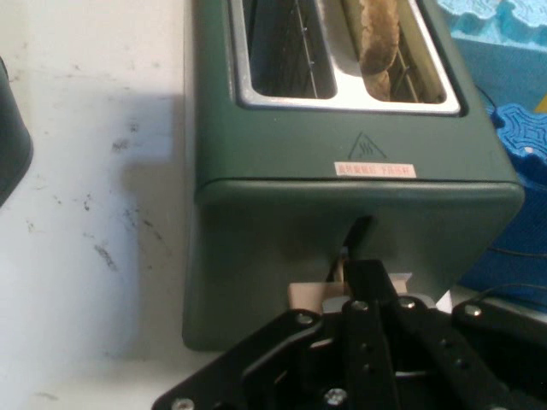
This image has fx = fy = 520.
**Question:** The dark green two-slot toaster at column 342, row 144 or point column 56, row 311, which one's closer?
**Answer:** The dark green two-slot toaster at column 342, row 144 is in front.

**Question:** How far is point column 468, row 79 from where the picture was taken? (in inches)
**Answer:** 9.2 inches, roughly.

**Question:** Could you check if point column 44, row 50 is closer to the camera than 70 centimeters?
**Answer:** Yes.

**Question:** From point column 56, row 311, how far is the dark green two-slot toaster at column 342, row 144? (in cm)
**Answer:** It's about 20.4 centimeters.

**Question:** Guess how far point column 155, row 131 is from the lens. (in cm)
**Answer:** 39.5 centimeters, roughly.

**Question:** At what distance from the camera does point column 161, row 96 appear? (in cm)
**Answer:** Roughly 41.8 centimeters from the viewpoint.

